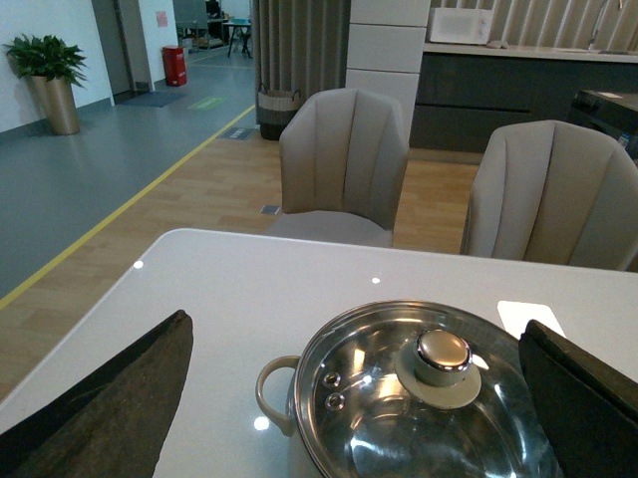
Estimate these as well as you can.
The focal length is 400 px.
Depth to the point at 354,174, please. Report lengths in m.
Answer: 1.429 meters.
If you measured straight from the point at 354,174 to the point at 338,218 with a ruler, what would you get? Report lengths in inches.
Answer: I get 7.9 inches.
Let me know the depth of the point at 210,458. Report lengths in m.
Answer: The camera is 0.419 meters from the point at 210,458.
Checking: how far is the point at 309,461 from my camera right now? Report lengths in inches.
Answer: Roughly 11.9 inches from the viewpoint.
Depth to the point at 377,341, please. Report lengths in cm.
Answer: Depth: 41.0 centimeters.
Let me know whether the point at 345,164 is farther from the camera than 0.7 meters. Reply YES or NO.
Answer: YES
